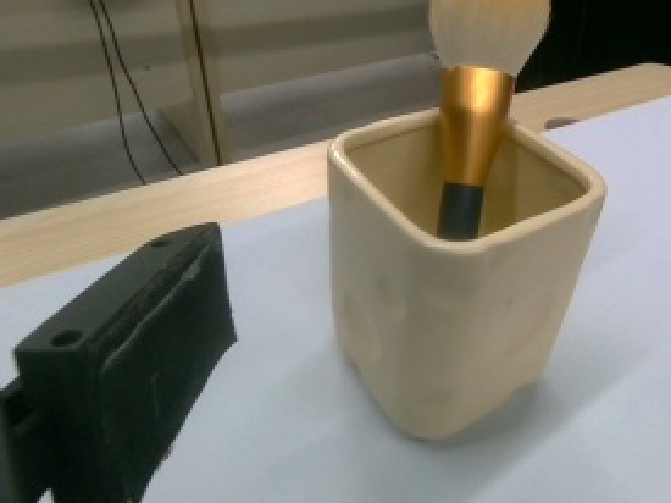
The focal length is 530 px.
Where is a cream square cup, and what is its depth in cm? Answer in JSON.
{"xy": [447, 306], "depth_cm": 16.7}
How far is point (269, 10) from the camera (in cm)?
138.5
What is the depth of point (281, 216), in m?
0.34
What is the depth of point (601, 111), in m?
0.54
